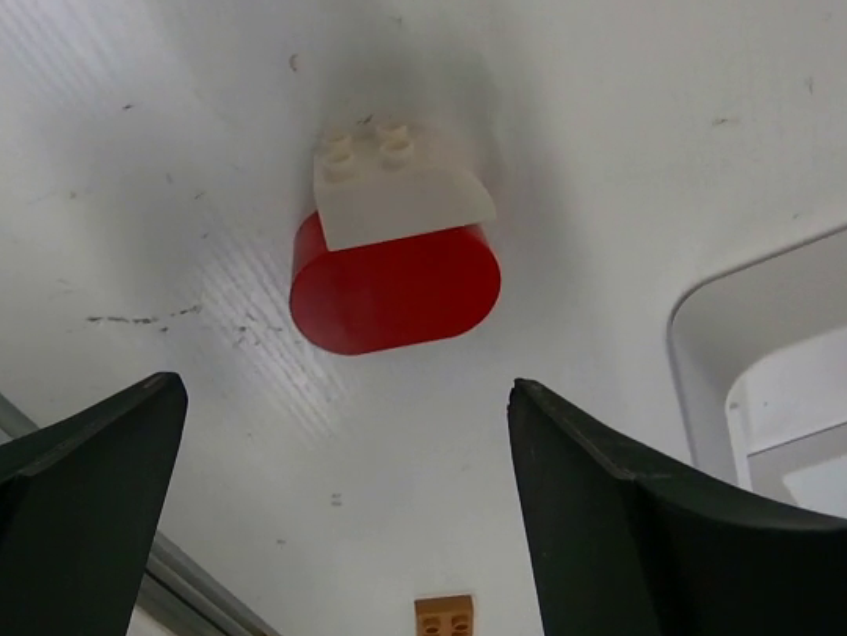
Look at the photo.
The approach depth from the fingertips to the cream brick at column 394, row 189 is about two inches.
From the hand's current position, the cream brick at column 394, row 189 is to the right.
